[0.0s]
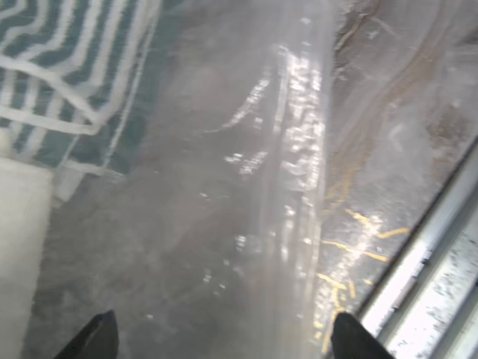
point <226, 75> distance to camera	207 millimetres
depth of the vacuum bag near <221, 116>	202 millimetres
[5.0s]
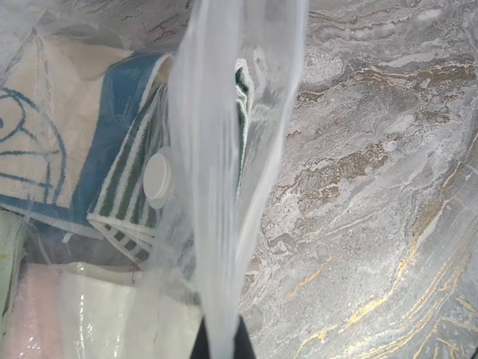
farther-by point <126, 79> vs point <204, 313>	272 millimetres
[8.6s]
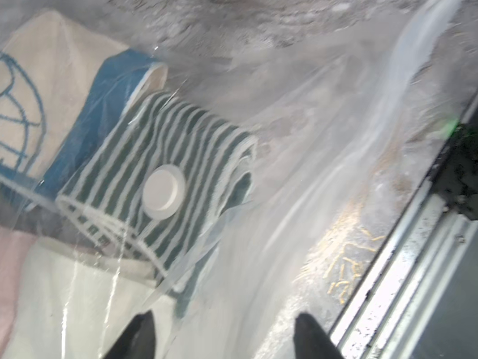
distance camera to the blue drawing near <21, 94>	362 millimetres
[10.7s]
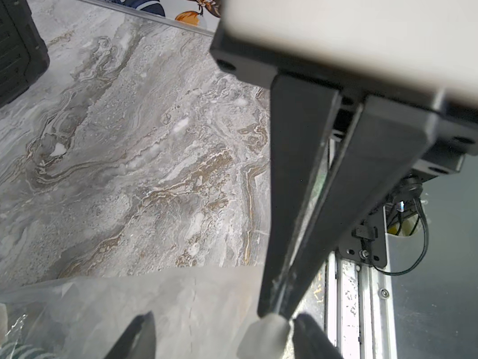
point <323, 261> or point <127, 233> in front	point <323, 261>
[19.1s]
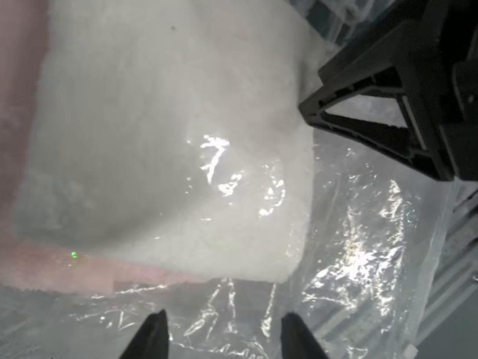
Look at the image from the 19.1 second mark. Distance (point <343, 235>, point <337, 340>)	90 millimetres
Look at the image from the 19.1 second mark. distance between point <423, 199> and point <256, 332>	190 millimetres
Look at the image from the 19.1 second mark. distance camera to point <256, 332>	242 millimetres
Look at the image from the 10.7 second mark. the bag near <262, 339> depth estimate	104 millimetres
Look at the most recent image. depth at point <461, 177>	137 millimetres
